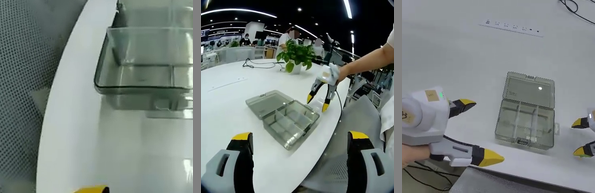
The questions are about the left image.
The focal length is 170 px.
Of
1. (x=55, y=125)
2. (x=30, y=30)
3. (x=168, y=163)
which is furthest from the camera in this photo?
(x=30, y=30)

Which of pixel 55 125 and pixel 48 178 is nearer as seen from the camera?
pixel 48 178

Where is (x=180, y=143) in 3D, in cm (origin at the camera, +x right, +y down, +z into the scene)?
(6.8, 4.0, 12.3)

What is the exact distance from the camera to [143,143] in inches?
5.32

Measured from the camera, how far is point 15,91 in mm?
191

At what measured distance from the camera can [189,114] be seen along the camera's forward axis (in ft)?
0.307

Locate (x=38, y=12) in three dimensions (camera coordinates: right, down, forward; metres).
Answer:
(-0.095, -0.121, 0.219)

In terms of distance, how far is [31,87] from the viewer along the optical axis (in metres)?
0.205

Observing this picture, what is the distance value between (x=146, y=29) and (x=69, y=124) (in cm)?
11.2

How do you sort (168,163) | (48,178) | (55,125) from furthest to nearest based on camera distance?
(55,125) → (48,178) → (168,163)

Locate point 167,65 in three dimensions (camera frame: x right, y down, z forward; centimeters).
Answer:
(6.9, -3.2, 15.7)

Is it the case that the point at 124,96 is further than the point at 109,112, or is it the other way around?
the point at 109,112

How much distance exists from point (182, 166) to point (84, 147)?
0.090 meters

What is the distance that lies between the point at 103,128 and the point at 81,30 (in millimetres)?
145

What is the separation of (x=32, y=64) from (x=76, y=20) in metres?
0.110

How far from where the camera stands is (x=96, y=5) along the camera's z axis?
0.820 ft

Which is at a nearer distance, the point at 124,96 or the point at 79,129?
the point at 124,96

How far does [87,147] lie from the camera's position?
0.152 m

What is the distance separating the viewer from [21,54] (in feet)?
0.675

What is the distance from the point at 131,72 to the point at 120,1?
79mm

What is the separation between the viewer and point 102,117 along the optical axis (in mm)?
159

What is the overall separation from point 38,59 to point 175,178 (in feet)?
0.694

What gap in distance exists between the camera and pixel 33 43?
219 mm
